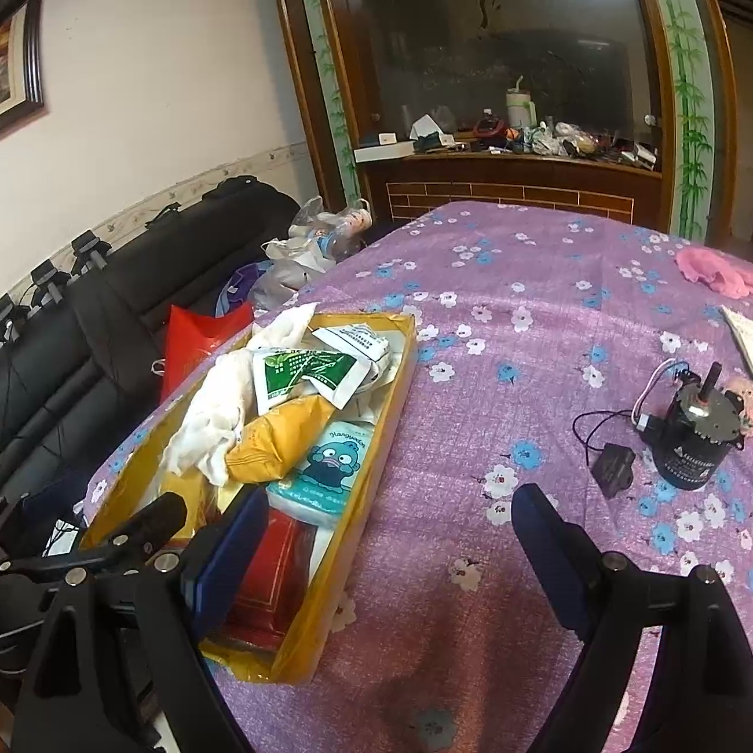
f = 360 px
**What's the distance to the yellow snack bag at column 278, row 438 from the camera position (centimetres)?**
approximately 19 centimetres

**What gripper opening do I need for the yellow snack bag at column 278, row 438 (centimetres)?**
approximately 3 centimetres

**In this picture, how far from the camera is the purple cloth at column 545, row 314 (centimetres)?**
approximately 33 centimetres

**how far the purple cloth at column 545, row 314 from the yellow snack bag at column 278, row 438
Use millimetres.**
approximately 275 millimetres

